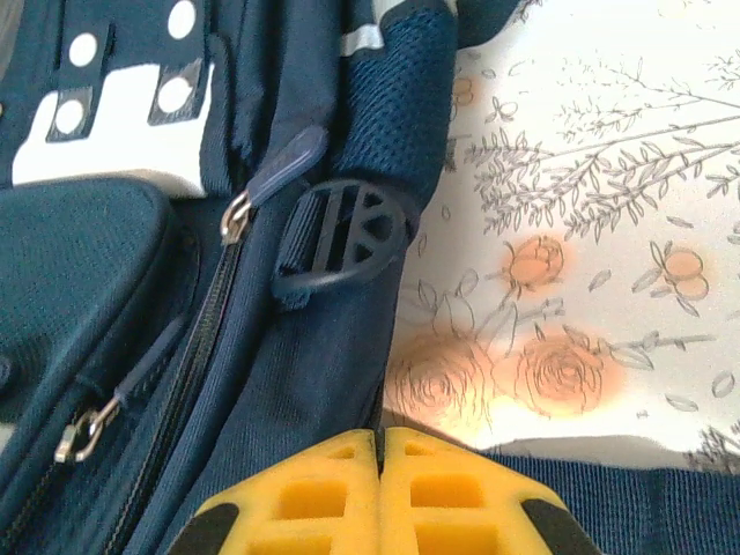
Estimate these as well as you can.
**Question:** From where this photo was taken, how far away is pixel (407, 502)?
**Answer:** Roughly 6.6 cm

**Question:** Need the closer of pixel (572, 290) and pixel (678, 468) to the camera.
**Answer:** Pixel (678, 468)

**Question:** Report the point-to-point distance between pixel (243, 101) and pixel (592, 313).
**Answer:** Roughly 14.3 cm

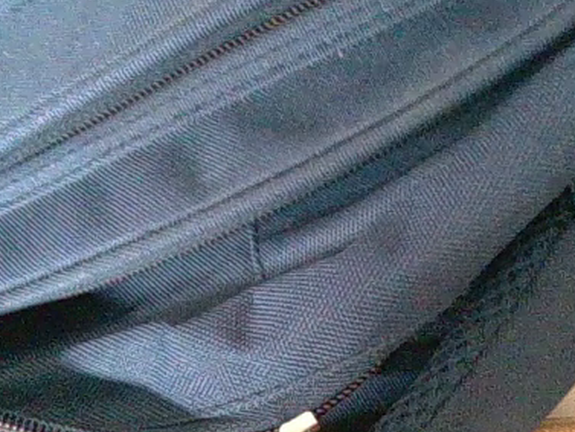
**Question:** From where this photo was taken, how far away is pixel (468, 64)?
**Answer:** Roughly 12.7 cm

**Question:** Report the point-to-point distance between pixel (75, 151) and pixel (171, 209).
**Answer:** Roughly 2.5 cm

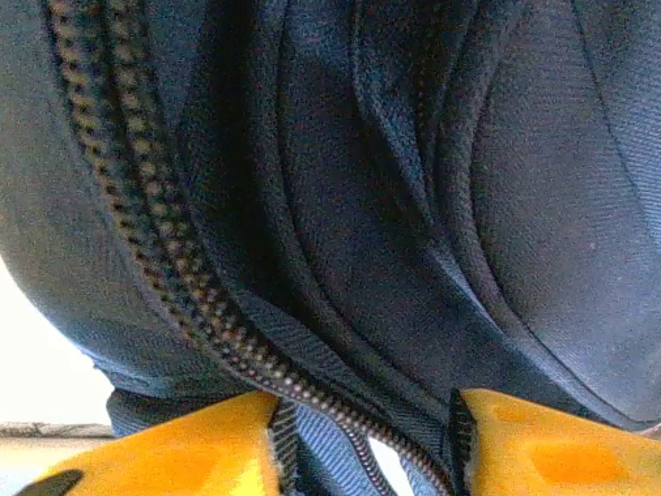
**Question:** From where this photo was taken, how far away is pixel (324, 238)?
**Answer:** Roughly 8.7 cm

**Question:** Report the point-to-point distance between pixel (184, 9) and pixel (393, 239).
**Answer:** Roughly 5.3 cm

